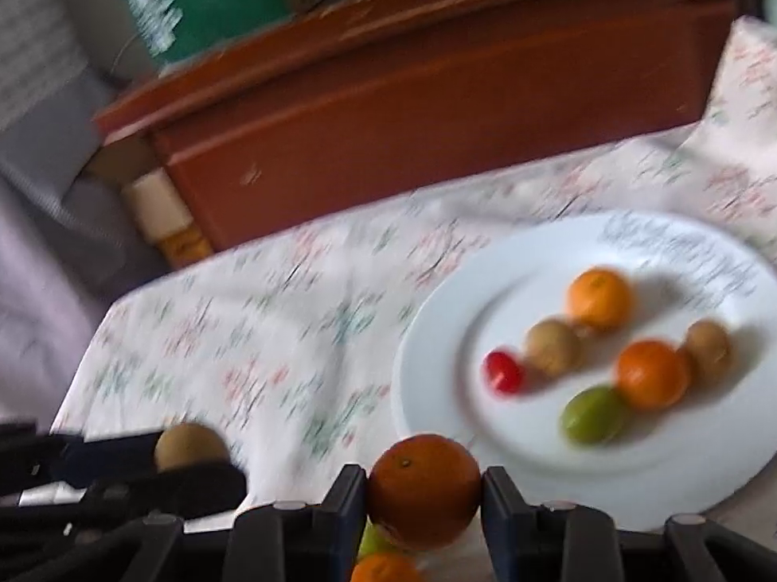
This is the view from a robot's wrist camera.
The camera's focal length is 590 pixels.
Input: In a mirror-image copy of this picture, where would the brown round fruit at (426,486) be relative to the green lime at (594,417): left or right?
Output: right
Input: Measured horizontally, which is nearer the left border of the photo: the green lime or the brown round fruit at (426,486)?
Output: the brown round fruit
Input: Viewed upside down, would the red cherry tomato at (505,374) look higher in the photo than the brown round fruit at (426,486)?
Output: no
